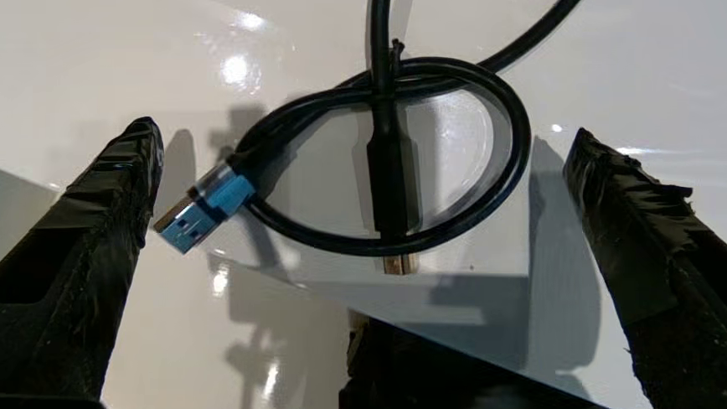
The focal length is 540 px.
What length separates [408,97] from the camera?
13.3cm

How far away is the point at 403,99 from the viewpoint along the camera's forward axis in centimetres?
13.5

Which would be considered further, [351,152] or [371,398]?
[371,398]

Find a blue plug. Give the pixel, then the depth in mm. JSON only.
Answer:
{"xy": [197, 214], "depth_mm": 126}

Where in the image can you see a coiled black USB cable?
[507,155]

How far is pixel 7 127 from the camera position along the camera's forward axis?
139 mm

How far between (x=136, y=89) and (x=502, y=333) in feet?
0.383

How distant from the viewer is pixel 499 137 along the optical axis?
13.9 centimetres

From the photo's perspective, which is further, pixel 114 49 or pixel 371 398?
pixel 371 398

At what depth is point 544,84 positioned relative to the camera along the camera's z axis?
0.138 meters

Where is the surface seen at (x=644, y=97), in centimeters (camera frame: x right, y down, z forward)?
(7.0, -2.7, 13.9)

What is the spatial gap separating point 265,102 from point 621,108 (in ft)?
0.297

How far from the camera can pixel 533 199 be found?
5.59 inches

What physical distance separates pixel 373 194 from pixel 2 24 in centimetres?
11.2

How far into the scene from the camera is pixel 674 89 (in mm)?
138

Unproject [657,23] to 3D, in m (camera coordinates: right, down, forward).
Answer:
(0.073, -0.045, 0.137)

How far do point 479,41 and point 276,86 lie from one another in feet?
0.175

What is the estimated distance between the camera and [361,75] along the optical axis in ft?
0.422

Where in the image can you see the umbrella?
(447, 390)
